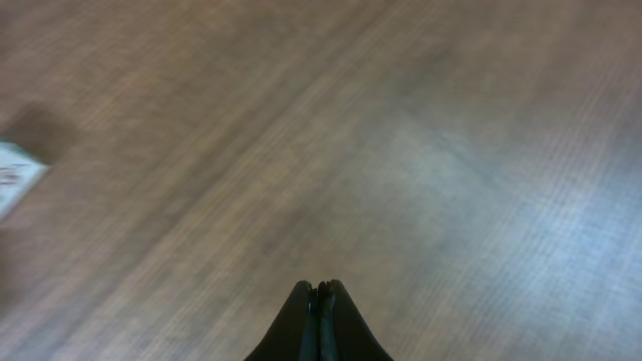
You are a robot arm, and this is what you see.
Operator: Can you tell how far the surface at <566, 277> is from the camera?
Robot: 153 millimeters.
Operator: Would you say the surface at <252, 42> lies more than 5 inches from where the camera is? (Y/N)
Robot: Y.
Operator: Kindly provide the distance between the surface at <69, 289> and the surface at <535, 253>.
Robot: 205 millimeters.
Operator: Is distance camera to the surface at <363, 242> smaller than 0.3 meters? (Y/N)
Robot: Y.
